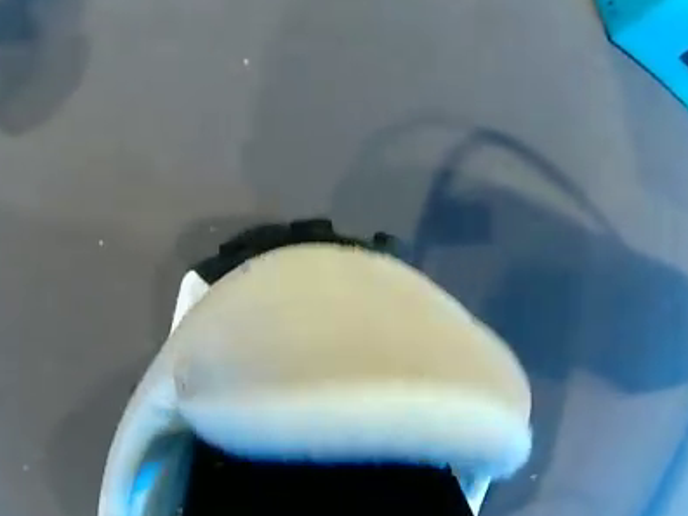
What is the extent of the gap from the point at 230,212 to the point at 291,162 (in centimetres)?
3.3

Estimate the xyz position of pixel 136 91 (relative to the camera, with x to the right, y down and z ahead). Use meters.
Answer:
(-0.095, -0.074, 0.135)

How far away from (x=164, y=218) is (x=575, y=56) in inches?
11.58

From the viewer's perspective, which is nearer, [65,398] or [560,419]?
[65,398]

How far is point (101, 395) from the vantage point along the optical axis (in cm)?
12.3

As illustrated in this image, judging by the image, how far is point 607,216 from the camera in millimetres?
196

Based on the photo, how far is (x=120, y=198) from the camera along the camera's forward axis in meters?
0.13

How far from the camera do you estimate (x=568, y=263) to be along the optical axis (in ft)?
0.60

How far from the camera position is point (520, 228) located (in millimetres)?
175

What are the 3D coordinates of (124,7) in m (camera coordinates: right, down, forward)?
(-0.117, -0.130, 0.134)

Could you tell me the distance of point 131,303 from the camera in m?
0.13

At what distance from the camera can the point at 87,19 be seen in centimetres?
12.8

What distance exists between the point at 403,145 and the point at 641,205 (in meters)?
0.21

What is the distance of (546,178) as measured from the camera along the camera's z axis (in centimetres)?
18.3

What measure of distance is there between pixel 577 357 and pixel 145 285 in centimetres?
22.9

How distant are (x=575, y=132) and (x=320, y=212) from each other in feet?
0.59

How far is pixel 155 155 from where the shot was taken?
0.14 m

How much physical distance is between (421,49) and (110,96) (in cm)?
16.0

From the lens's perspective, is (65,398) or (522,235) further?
(522,235)

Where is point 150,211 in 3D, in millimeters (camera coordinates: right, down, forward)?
(-79, -18, 134)
